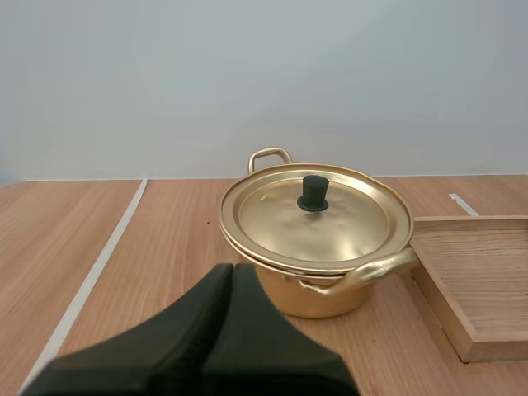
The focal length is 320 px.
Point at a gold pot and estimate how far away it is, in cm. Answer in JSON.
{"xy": [323, 230], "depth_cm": 25.7}
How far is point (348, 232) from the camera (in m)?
0.26
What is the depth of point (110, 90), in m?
0.42
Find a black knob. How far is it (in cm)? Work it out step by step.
Pixel: (312, 201)
Edges: (312, 211), (314, 175)
Span in pixels = √((314 - 312)² + (211 - 175)²) = 36 px
True span ≈ 3.1 cm
Distance = focal length × true span / span in pixels = 320 × 3.1 / 36 = 27.6 cm
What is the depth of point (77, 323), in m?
0.26
